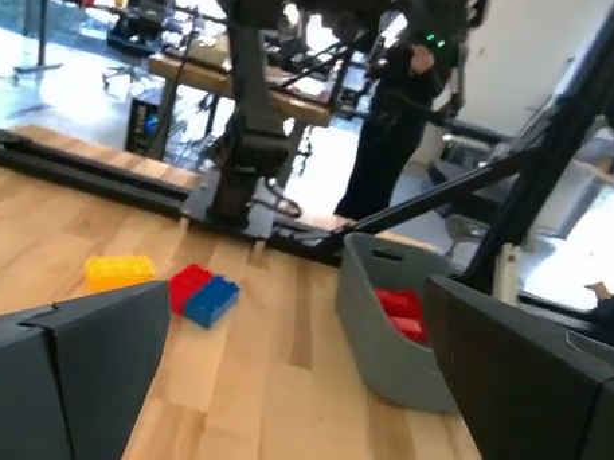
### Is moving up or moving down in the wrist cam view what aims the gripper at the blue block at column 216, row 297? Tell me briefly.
Move the hand down.

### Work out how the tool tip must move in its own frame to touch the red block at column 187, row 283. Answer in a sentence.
The gripper should go 8.1 cm to the left, 15.5 cm down and 30.0 cm forward.

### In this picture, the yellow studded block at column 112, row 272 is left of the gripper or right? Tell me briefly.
My answer: left.

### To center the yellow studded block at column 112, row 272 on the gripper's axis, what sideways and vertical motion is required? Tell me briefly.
It's 15.4 cm to the left and 13.9 cm down.

